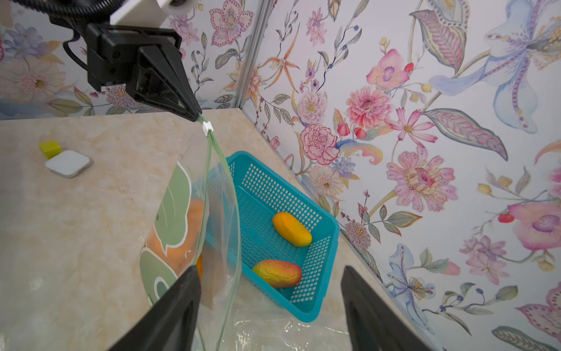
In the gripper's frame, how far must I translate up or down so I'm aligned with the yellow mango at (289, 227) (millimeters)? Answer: 283 millimeters down
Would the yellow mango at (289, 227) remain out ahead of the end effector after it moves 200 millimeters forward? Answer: yes
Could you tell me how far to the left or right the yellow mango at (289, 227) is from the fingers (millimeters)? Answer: 38 millimeters right
